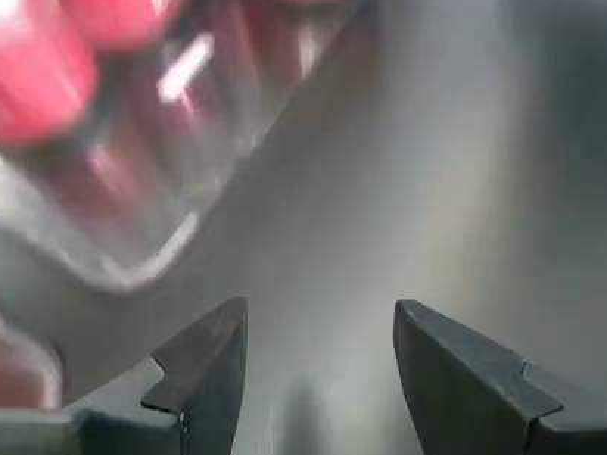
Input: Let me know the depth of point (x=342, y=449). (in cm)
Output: 13.3
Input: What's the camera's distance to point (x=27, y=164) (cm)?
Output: 21.5
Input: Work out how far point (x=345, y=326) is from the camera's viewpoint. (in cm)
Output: 15.2
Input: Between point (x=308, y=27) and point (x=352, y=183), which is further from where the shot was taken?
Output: point (x=308, y=27)
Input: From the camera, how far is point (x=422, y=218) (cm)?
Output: 17.0
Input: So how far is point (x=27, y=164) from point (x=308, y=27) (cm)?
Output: 15.0
